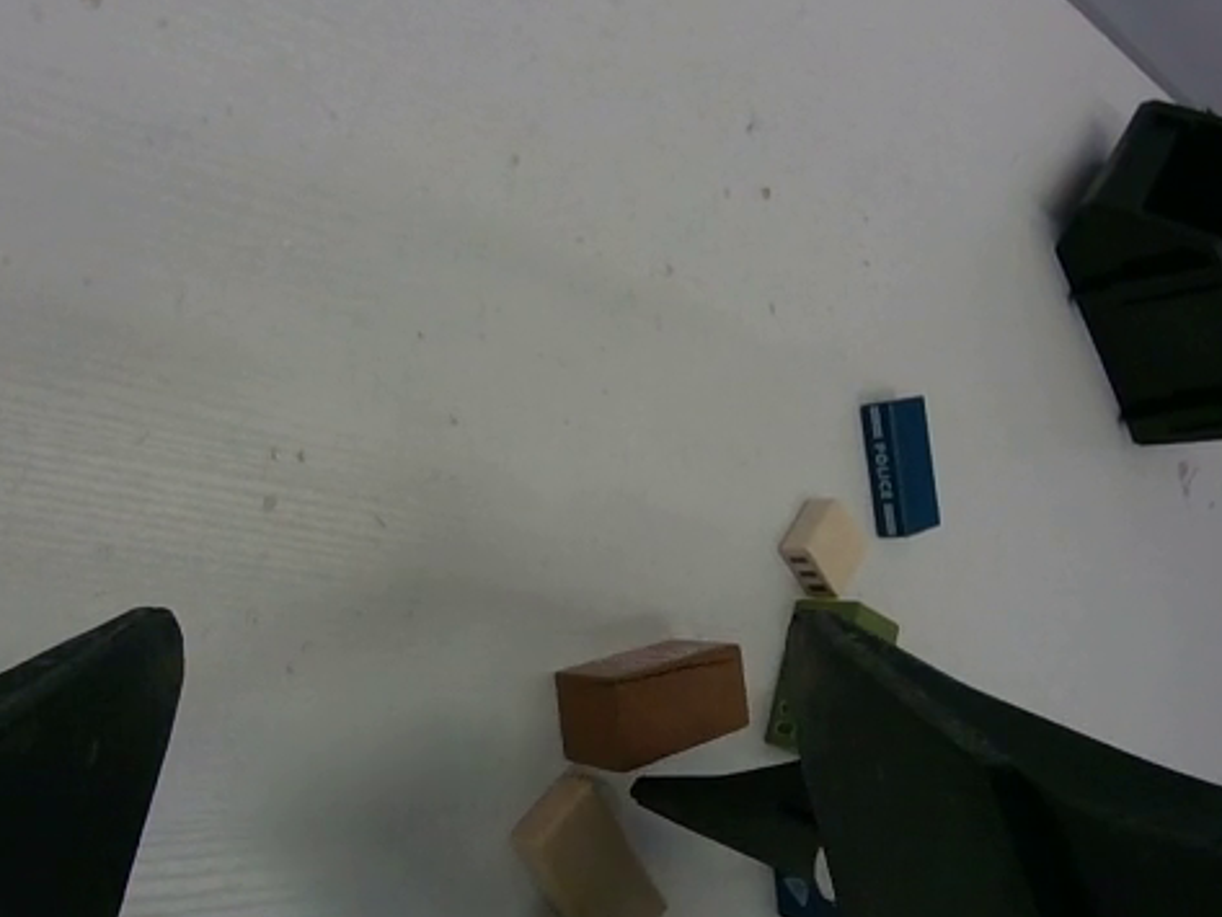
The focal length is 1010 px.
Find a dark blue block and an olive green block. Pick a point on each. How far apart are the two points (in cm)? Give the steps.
Dark blue block: at (900, 463), depth ≈ 44.0 cm
Olive green block: at (802, 636), depth ≈ 13.1 cm
Difference across the image ≈ 13.3 cm
Depth difference = 44.0 - 13.1 = 30.9 cm
Straight-line distance = √(difference across the image² + depth difference²) = √(13.3² + 30.9²) = 33.6 cm
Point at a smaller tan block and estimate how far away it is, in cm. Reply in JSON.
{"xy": [822, 546], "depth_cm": 40.5}
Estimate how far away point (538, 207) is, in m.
0.337
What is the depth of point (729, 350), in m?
0.394
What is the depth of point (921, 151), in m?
0.489
